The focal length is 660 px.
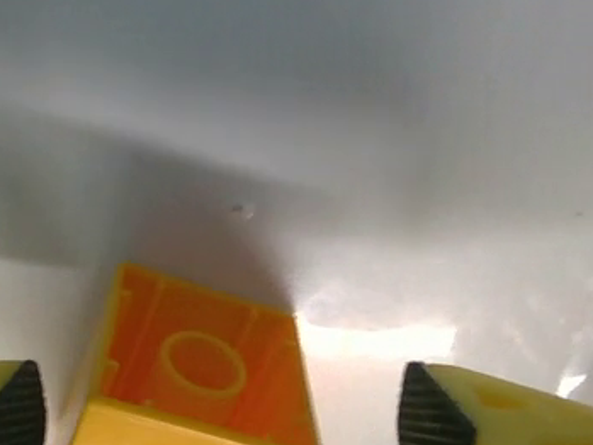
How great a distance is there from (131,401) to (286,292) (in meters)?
0.04

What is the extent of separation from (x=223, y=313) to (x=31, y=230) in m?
0.03

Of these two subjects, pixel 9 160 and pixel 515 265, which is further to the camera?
pixel 515 265

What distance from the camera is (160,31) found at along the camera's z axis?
9.1cm

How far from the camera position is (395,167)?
10.8 centimetres

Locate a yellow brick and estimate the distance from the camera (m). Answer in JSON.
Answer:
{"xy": [204, 367], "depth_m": 0.096}

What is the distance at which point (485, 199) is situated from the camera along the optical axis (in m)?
0.11

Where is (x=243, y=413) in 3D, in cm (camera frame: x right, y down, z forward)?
(-0.7, 2.6, 9.4)

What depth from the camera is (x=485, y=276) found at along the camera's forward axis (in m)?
0.12

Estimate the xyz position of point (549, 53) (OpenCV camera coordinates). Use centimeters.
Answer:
(3.8, -2.6, 10.2)

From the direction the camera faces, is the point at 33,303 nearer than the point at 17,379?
No

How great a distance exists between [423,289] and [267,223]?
0.101 feet

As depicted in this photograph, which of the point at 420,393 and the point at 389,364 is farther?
the point at 389,364

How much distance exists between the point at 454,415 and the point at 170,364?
3.7 cm

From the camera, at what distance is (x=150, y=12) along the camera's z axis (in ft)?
0.29

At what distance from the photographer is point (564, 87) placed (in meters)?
0.10

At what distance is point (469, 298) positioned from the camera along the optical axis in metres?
0.12

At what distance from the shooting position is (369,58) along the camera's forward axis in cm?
9.8
